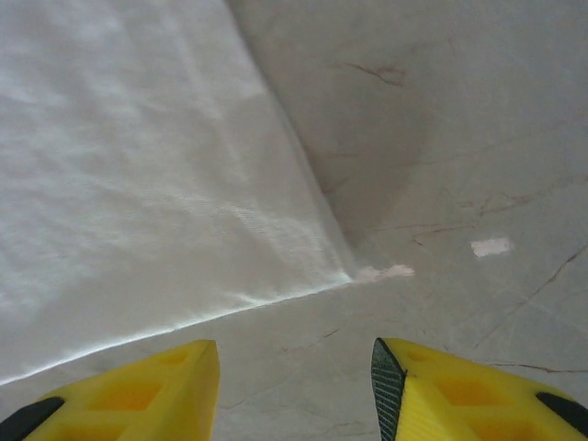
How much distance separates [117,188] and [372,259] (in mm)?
96

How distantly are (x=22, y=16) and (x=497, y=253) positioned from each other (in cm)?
17.2

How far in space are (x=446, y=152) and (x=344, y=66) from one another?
0.039m

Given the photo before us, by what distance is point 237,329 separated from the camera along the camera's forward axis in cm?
14.4

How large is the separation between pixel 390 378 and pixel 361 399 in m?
0.076

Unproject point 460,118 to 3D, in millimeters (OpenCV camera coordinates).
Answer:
(48, -29, 101)

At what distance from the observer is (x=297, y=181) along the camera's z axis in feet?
0.387

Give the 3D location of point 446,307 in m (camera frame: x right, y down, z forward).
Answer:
(0.053, 0.029, 0.121)

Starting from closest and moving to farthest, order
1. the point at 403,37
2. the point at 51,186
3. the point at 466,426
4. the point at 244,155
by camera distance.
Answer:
the point at 466,426
the point at 403,37
the point at 244,155
the point at 51,186

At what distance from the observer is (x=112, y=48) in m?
0.115

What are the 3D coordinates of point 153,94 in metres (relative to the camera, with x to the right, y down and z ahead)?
(-0.045, -0.042, 0.118)

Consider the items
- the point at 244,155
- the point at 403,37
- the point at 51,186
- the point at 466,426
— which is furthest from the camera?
the point at 51,186

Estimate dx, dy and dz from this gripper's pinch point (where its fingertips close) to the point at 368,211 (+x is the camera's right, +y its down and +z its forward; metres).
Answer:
(0.024, -0.038, 0.023)

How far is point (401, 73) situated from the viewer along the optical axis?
0.101m

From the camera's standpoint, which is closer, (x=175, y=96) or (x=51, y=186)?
(x=175, y=96)

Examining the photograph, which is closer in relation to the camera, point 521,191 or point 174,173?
point 521,191

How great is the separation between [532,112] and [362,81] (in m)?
0.047

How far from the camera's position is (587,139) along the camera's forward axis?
9.6 cm

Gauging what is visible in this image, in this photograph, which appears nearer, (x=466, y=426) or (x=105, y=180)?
(x=466, y=426)

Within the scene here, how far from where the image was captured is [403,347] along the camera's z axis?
8.3 centimetres

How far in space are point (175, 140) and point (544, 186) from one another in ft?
0.376

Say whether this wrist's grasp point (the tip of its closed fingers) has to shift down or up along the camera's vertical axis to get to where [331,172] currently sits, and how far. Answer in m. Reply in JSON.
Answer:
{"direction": "up", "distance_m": 0.051}

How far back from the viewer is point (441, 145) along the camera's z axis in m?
0.105

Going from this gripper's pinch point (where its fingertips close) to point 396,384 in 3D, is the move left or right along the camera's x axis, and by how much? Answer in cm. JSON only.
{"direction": "right", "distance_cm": 2.0}

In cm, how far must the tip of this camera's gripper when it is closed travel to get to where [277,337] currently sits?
5.0

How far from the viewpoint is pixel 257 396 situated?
15.4 cm

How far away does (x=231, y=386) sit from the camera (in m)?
0.155
